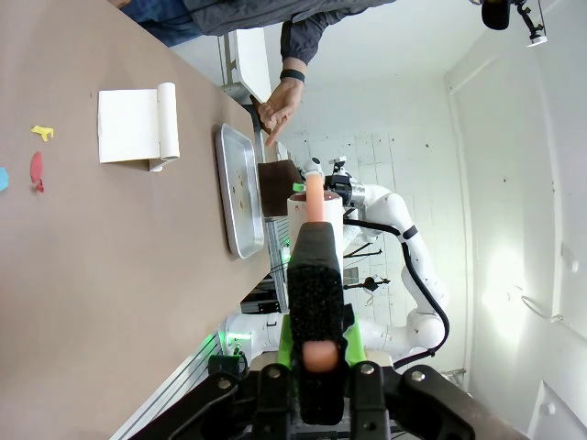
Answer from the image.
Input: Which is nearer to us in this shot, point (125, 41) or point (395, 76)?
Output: point (125, 41)
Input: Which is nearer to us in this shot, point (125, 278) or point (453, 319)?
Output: point (125, 278)
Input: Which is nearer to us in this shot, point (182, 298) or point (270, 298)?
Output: point (182, 298)
